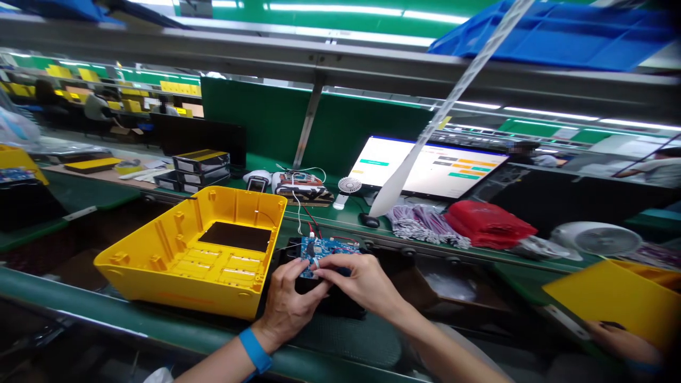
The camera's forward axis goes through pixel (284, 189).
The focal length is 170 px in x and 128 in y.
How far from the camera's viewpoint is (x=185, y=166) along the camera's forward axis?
23.85 inches

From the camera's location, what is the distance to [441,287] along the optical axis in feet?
2.315

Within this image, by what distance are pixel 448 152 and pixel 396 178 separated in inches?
20.44

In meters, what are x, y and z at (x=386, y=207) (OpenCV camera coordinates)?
(0.252, 0.059, 0.416)

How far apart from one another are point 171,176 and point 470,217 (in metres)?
1.192

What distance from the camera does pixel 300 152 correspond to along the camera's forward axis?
35.67 inches

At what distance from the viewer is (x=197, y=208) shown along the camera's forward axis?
0.453 meters

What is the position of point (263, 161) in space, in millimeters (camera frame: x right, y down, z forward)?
(-130, -228, 1016)

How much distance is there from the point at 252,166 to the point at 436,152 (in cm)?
83.2

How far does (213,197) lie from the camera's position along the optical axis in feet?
1.679

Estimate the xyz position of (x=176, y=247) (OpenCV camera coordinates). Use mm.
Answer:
(-273, 192, 418)

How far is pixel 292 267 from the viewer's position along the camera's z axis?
10.81 inches

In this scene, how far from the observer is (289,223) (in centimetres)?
63.6

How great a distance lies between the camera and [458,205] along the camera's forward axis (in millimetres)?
692

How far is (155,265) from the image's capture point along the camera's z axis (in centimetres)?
35.0

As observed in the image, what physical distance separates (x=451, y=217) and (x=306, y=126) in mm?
827
